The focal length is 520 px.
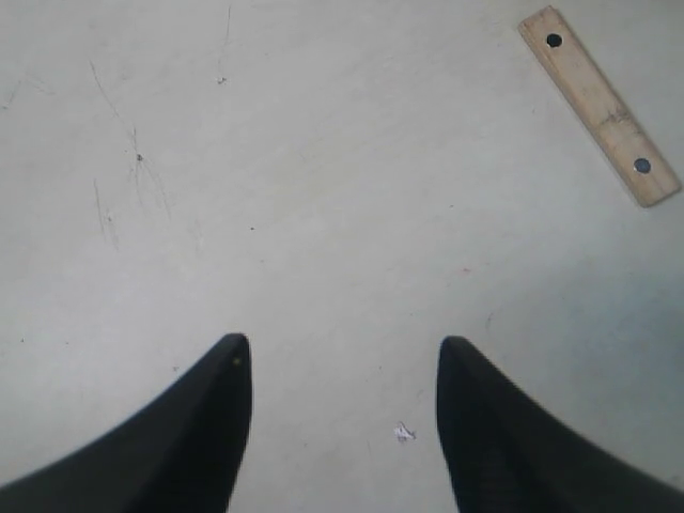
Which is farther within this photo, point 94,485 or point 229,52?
point 229,52

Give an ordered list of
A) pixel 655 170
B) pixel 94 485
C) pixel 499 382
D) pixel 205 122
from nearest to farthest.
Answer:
pixel 94 485, pixel 499 382, pixel 655 170, pixel 205 122

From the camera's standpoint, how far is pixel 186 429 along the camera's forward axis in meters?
0.078

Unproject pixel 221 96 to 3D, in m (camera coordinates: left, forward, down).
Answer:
(0.063, 0.280, -0.072)

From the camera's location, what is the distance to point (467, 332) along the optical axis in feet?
0.823

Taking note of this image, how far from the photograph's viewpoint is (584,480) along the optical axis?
2.59 inches

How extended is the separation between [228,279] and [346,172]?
81 mm

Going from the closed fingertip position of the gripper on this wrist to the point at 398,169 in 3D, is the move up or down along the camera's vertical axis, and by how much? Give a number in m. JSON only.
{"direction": "up", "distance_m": 0.064}

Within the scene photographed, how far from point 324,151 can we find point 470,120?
75 mm

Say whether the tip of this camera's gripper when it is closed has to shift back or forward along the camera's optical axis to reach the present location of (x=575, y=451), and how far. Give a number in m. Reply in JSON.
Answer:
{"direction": "back", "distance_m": 0.046}

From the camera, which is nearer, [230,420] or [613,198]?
[230,420]

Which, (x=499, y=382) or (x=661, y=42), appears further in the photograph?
(x=661, y=42)

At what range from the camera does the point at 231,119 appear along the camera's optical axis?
0.912 feet

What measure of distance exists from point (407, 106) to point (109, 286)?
17.8 centimetres

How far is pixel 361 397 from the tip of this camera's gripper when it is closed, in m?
0.140

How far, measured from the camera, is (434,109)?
268 mm

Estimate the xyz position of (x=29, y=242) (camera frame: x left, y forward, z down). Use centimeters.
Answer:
(16.3, 27.9, 0.5)

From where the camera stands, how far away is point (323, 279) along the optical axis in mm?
261

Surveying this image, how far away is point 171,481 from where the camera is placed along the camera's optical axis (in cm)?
6.9

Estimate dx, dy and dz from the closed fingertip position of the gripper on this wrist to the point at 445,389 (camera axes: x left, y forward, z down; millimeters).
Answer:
(-20, -10, 1)

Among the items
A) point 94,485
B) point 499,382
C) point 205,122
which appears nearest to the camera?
point 94,485

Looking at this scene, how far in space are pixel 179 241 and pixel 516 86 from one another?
0.617 ft

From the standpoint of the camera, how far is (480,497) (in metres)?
0.089

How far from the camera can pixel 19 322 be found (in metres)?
0.273

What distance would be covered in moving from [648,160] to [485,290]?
0.096 metres

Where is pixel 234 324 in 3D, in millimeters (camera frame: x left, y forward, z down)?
(53, 262, 46)

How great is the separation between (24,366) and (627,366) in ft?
0.960
